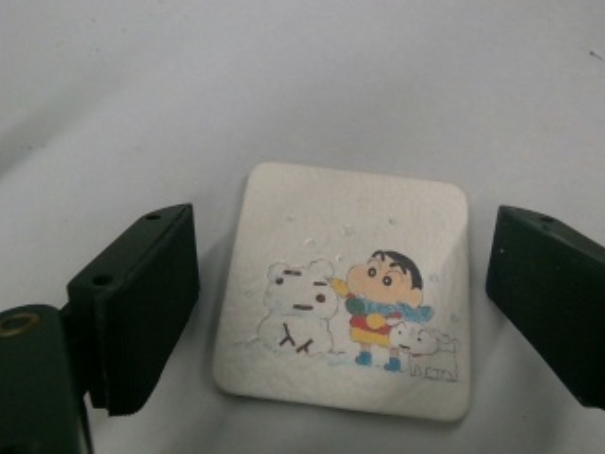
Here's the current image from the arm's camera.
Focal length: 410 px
> Hey, how wide's the white square coaster at pixel (343, 335)? Roughly is fine. Say it as you would aloud.
six centimetres
